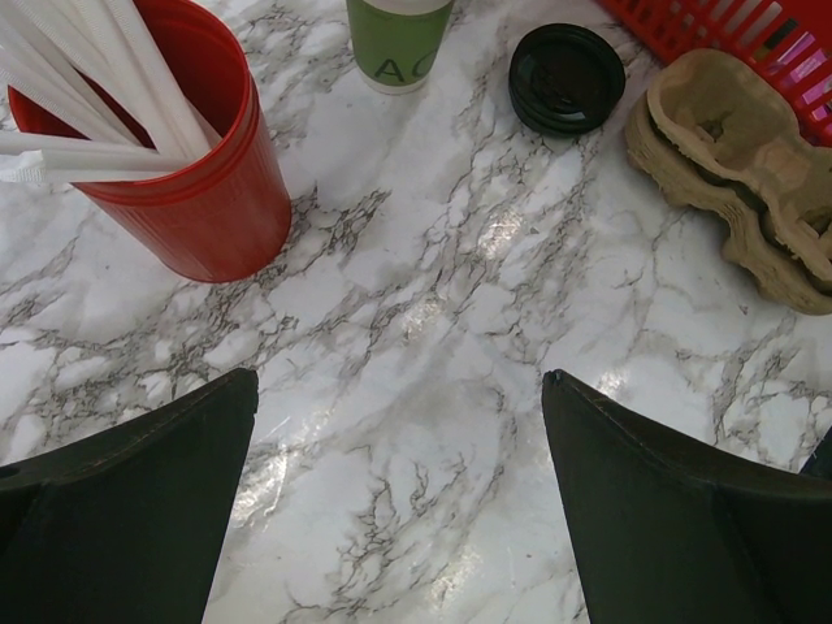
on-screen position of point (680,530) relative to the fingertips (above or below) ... Below.
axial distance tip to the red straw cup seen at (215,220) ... 13.8 cm.
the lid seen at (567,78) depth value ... 41.5 cm.
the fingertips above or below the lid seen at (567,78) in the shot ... Below.
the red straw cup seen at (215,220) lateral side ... Left.
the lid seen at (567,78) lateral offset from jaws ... 12.8 cm right.
